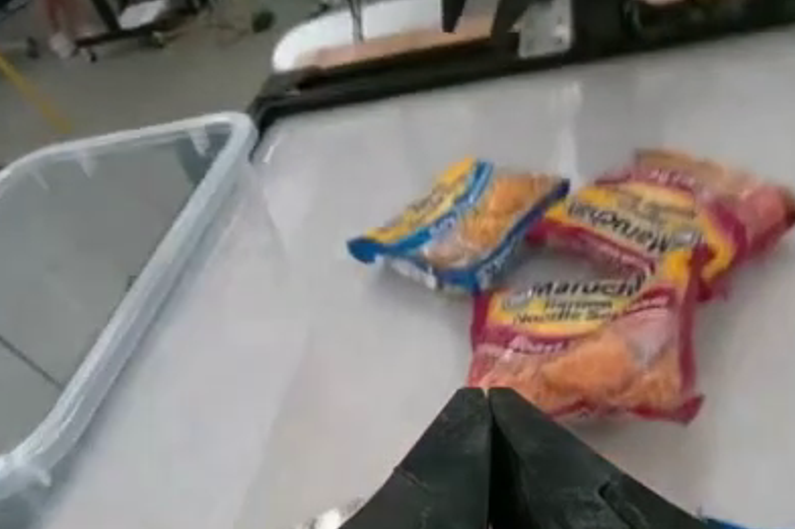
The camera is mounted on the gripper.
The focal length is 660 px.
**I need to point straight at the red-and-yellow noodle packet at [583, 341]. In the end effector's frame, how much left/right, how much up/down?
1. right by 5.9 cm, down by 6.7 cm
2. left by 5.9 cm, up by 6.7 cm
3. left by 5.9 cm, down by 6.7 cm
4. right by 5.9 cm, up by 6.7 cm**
1.

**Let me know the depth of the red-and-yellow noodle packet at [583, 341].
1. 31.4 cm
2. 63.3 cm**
1.

